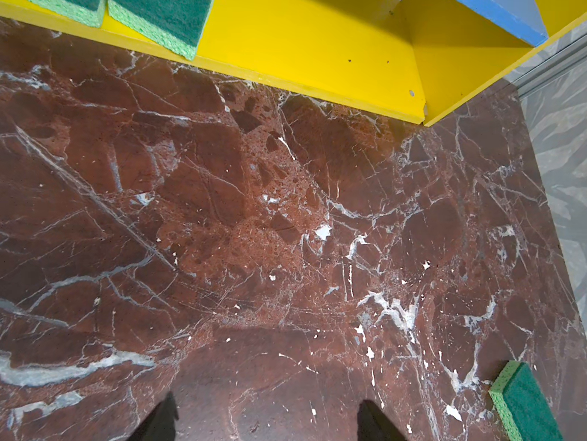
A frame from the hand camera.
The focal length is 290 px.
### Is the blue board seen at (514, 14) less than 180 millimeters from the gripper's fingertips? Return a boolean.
False

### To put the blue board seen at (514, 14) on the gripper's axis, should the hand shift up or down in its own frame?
Up

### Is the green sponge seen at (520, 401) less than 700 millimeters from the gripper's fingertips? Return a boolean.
True

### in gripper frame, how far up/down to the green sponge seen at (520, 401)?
219 millimeters down

